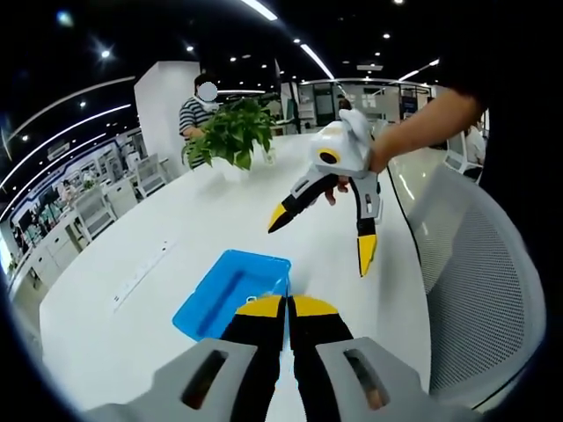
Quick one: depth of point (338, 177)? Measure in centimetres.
approx. 26.3 centimetres

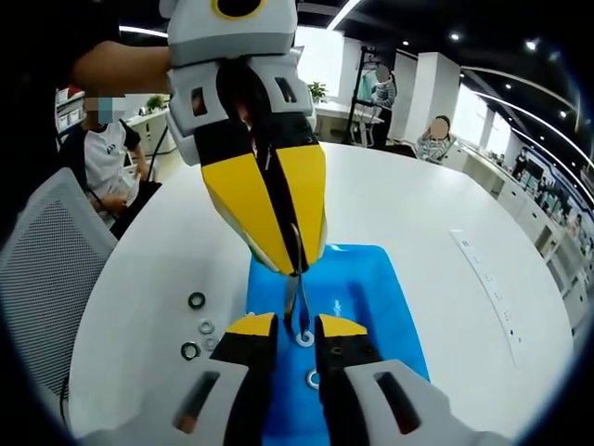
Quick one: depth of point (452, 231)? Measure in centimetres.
approx. 30.0 centimetres

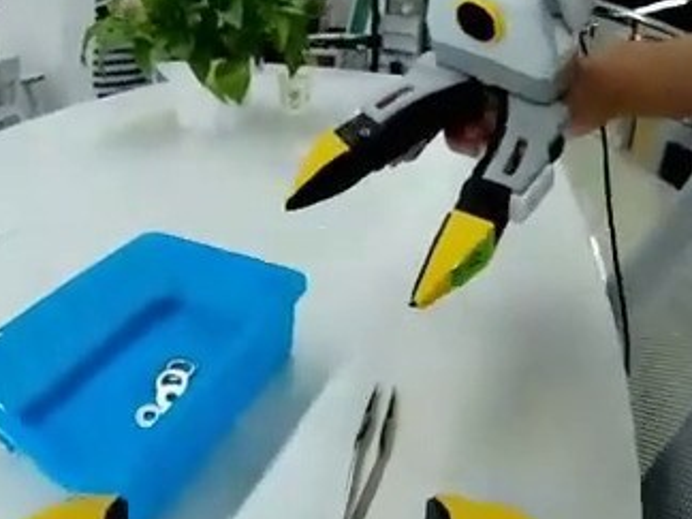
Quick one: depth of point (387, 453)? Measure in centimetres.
approx. 21.4 centimetres

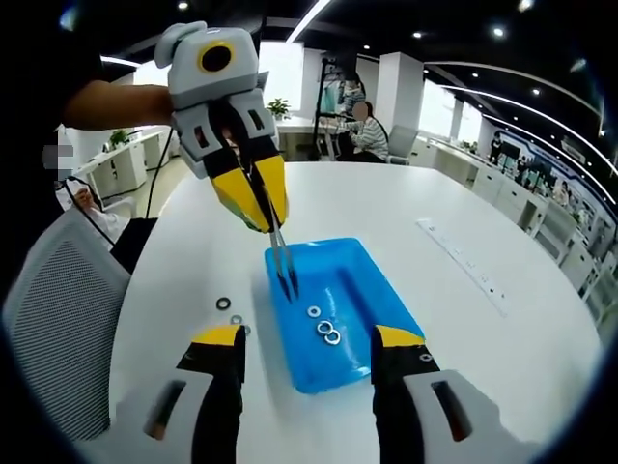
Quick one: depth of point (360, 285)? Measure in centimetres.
approx. 25.2 centimetres

